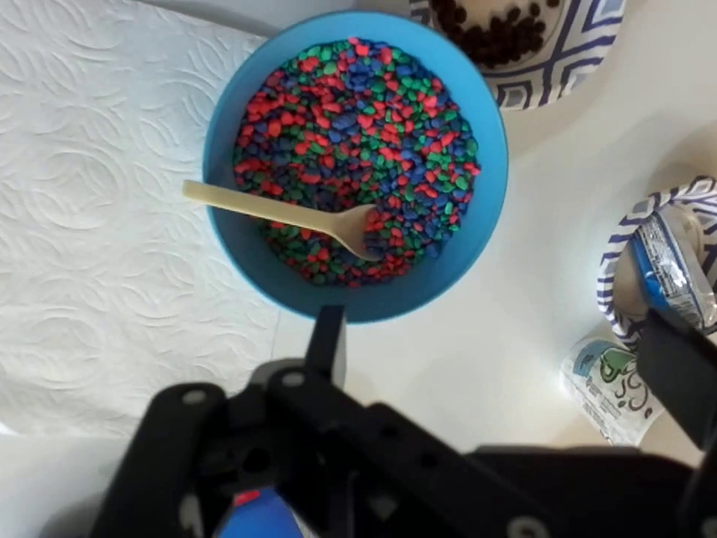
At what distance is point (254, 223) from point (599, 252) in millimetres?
278

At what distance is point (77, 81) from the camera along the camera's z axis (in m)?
0.31

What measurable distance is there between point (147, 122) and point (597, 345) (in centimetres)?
37.5

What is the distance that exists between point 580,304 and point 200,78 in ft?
1.10

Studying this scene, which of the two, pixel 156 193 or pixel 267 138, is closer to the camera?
pixel 267 138

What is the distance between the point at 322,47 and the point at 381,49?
0.108 ft

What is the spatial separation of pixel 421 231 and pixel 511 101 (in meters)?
0.10

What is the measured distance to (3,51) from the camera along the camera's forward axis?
0.30 m

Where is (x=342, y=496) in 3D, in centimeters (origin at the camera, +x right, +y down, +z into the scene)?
(-0.3, 4.0, 9.7)

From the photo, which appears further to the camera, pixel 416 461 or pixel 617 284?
pixel 617 284

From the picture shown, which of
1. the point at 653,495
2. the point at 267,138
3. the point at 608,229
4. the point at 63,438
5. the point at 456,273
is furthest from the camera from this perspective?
the point at 608,229

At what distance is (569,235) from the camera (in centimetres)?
42.4

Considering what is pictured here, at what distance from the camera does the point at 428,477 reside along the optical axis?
3.18 inches

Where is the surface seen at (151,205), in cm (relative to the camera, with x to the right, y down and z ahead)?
(-12.7, -3.9, 34.5)

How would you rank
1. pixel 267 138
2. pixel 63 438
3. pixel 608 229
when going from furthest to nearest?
pixel 608 229
pixel 63 438
pixel 267 138

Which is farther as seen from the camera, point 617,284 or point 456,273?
point 617,284

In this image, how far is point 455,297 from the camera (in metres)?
0.42

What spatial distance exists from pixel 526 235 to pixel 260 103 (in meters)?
0.22

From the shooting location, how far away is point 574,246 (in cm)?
42.9

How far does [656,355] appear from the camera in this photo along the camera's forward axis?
148mm

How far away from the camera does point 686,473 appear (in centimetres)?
8.8

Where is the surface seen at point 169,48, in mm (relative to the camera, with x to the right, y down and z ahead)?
(-106, -125, 318)

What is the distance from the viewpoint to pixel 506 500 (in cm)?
7.3
